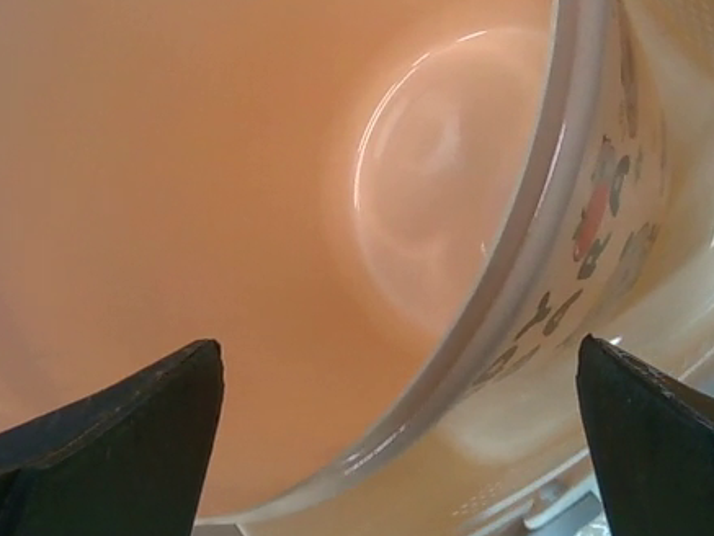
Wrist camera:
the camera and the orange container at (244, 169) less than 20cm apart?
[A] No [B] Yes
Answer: A
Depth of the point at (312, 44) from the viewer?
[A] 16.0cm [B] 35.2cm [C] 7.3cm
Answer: B
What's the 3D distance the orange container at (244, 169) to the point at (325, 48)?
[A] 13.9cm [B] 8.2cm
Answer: B
